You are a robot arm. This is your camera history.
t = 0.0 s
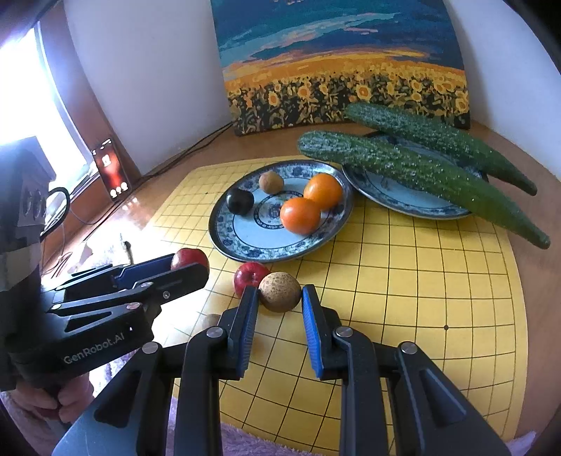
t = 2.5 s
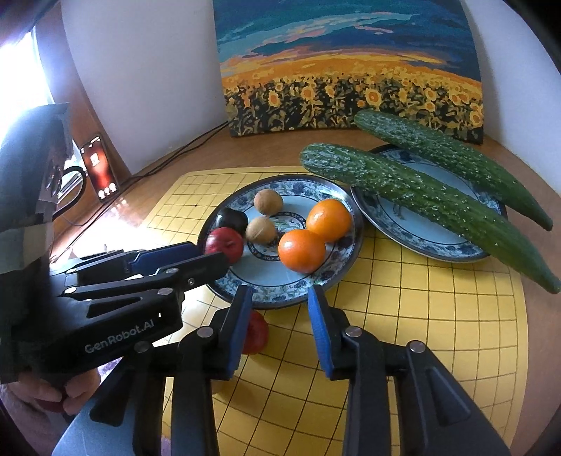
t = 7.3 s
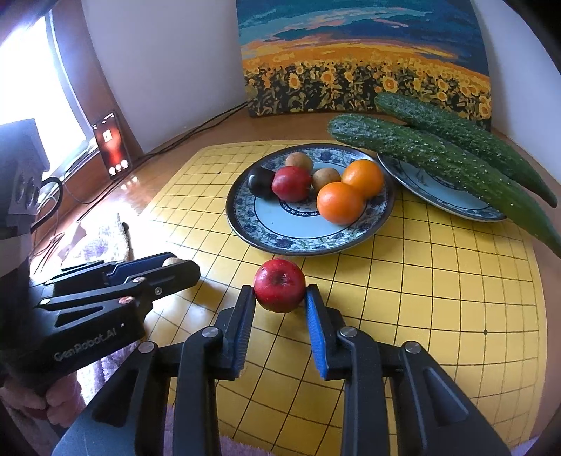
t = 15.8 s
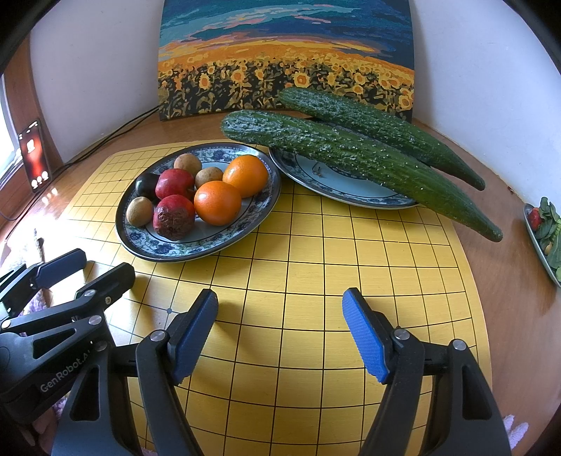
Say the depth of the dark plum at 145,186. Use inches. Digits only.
6.0
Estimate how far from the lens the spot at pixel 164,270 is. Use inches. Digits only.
5.2
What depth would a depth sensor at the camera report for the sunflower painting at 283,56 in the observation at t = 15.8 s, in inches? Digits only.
10.7
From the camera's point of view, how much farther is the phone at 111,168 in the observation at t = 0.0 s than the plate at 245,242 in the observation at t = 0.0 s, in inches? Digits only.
7.9
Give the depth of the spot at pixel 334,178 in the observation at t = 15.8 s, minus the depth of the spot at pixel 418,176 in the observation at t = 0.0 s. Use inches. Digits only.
1.6
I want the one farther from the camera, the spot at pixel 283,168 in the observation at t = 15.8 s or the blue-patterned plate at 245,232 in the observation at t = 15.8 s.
spot at pixel 283,168 in the observation at t = 15.8 s
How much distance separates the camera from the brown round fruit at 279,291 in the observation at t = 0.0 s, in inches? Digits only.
4.5
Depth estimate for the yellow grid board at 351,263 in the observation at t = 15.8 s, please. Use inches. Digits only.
5.4
